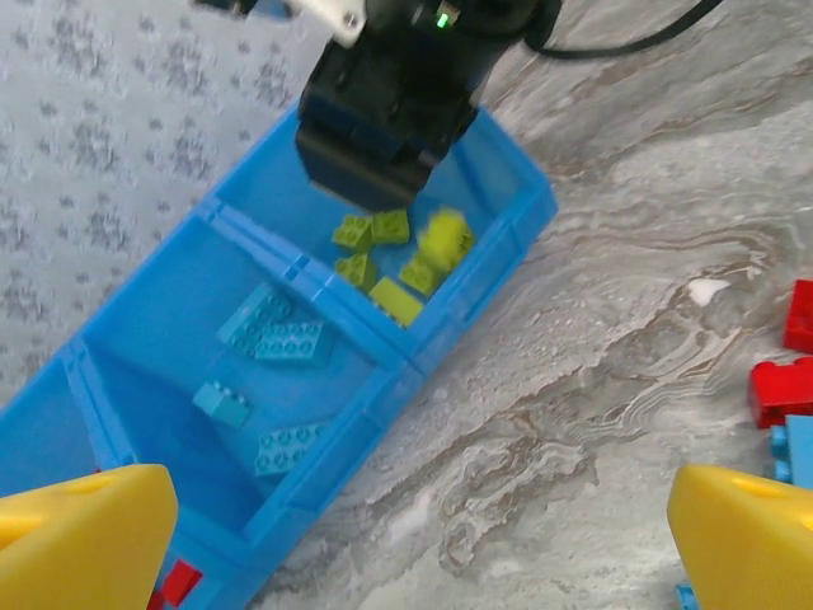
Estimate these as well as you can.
In the camera image, which side of the light blue brick at column 297, row 342, left or right, is the one nearer the gripper?

right

If a crop mistakenly cut the part of the blue tray at column 128, row 375 out of the photo, which half was removed, right or left?

left

